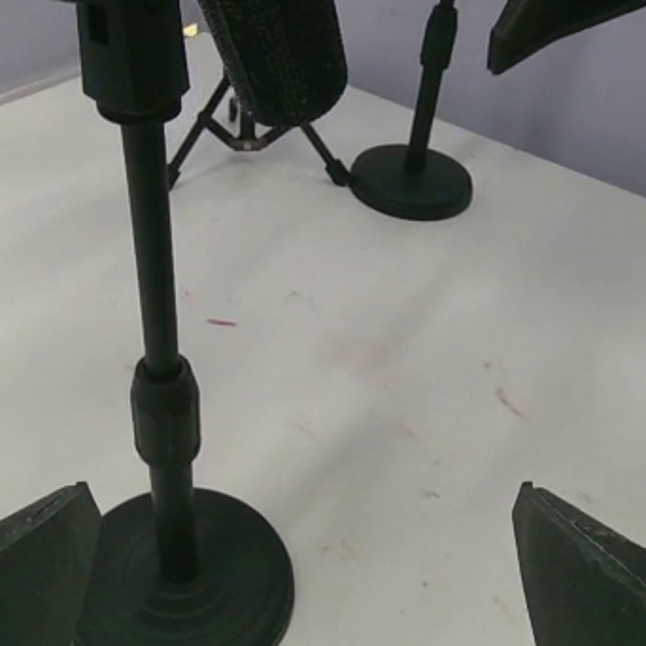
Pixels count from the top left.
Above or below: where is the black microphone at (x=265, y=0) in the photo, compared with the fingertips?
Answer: The black microphone at (x=265, y=0) appears above the fingertips in the photo.
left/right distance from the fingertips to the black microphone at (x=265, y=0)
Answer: It's 1.3 cm left.
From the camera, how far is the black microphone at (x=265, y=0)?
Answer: 20.3 cm from the camera.
